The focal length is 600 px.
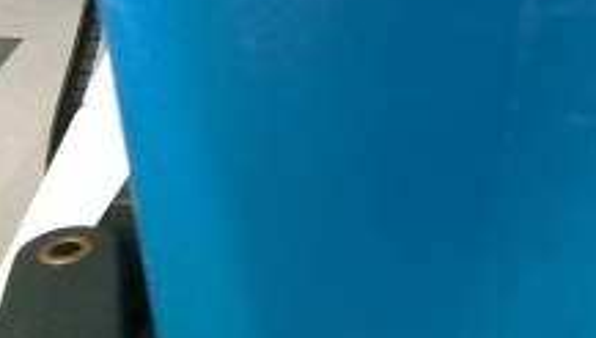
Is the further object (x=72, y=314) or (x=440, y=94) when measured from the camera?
(x=72, y=314)

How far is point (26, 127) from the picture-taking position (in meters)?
1.37

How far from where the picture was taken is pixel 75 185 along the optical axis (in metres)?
0.26

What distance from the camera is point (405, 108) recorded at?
46 millimetres

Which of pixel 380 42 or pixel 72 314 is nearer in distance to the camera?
pixel 380 42

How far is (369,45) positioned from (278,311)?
0.098 ft

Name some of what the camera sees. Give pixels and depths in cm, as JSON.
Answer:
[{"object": "bottle", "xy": [471, 97], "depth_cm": 4.5}]

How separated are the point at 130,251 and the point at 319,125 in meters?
0.05

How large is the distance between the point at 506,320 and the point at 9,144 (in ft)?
4.70

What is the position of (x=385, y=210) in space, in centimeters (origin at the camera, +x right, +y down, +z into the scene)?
(0.8, 0.3, 5.2)

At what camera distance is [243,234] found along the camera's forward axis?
0.184ft

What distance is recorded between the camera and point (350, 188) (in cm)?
5.1

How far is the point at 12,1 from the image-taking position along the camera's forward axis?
1.81 m

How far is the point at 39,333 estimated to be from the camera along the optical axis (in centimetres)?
7.0

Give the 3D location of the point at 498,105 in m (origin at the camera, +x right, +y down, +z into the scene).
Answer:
(0.015, -0.005, 0.045)

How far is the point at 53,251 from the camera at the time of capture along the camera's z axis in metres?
0.08
